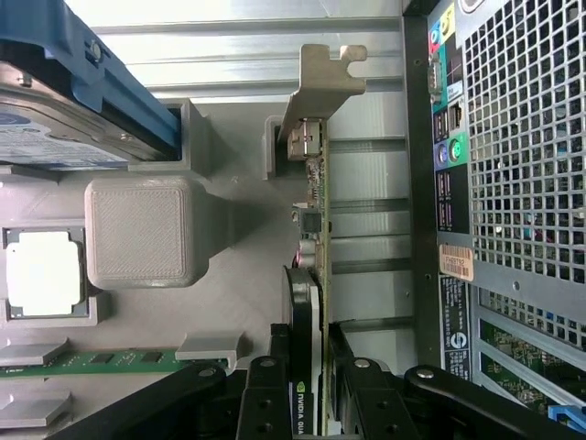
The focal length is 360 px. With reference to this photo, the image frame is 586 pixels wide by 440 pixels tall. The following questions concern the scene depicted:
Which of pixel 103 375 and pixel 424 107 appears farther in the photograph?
pixel 424 107

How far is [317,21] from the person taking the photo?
0.778ft

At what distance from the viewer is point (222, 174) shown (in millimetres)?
234

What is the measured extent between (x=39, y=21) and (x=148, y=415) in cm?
9.1

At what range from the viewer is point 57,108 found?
10.4 cm

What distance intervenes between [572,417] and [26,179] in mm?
284

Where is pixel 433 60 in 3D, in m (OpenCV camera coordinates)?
(0.085, -0.099, 0.215)

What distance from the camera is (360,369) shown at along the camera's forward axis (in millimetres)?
104

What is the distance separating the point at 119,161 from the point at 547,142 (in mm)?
194

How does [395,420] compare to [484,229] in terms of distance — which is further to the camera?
[484,229]

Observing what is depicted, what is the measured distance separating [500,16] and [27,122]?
0.19 meters

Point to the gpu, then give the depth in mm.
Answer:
(316,229), 150 mm

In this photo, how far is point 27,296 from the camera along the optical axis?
21.3 cm

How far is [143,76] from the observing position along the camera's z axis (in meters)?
0.24

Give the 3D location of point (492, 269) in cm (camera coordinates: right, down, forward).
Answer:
(9.7, 2.2, 17.3)

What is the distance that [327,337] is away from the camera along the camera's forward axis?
0.14 m

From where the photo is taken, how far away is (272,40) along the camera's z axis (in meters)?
0.24
